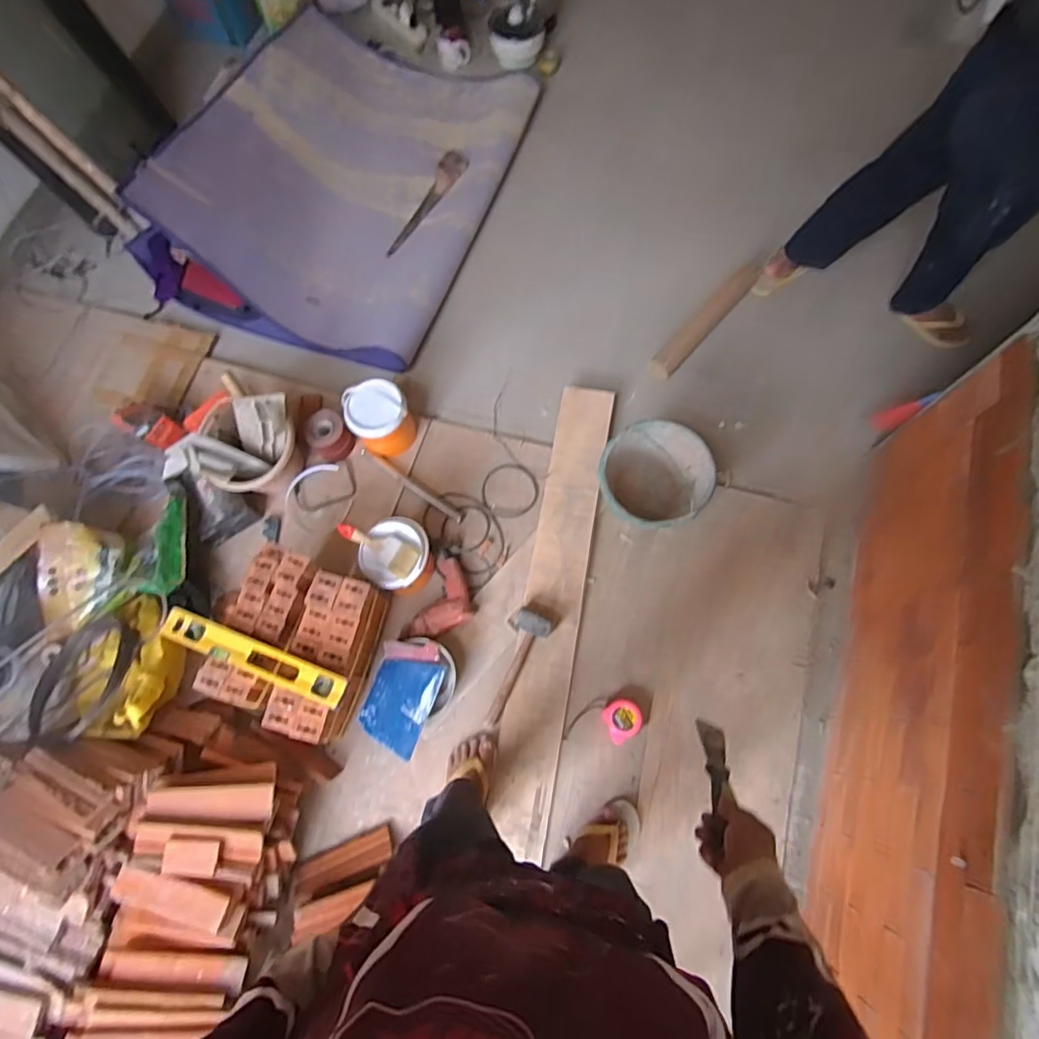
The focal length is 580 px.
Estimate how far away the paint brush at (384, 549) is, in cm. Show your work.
Edge pixels: (342, 522), (410, 573)
True size across the view ~ 20.1 cm
Apparent size = sqrt((410 - 342)**2 + (573 - 522)**2) = 85 px
Depth = focal length * true size / apparent size = 580 * 20.1 / 85 = 137.2 cm
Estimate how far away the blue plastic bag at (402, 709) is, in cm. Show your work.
Edge pixels: (438, 662), (398, 757)
True size across the view ~ 24.0 cm
Apparent size = sqrt((438 - 398)**2 + (757 - 662)**2) = 103 px
Depth = focal length * true size / apparent size = 580 * 24.0 / 103 = 135.1 cm
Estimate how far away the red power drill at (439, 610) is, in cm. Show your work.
Edge pixels: (451, 555), (412, 638)
True size across the view ~ 22.9 cm
Apparent size = sqrt((451 - 412)**2 + (638 - 555)**2) = 92 px
Depth = focal length * true size / apparent size = 580 * 22.9 / 92 = 144.4 cm
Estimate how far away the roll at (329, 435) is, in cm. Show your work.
Edge pixels: (329, 408), (329, 463)
True size across the view ~ 15.0 cm
Apparent size = 463 - 408 = 55 px
Depth = focal length * true size / apparent size = 580 * 15.0 / 55 = 158.2 cm
